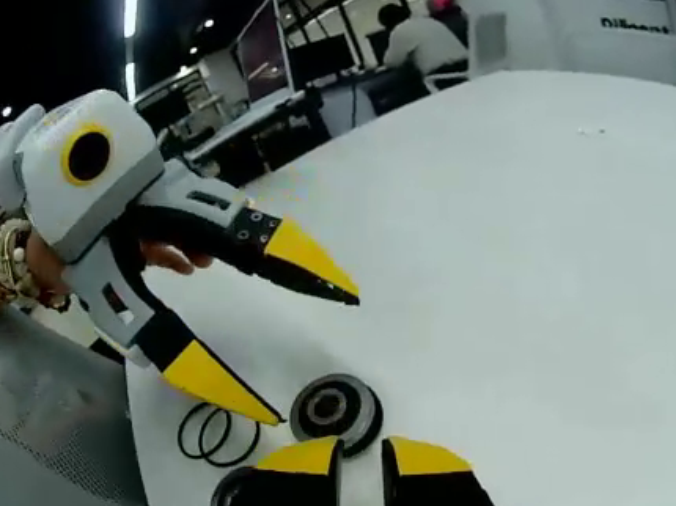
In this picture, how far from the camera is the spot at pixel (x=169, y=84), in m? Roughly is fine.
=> Around 4.21 meters
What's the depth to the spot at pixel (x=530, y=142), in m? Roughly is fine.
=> Around 0.35 meters
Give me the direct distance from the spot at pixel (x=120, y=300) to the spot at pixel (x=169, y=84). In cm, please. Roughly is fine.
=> Around 549 centimeters
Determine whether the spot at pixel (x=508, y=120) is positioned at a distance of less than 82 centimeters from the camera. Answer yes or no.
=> Yes
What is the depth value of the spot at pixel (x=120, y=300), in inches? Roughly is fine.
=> Around 5 inches
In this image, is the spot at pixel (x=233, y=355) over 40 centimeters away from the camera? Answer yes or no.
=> No
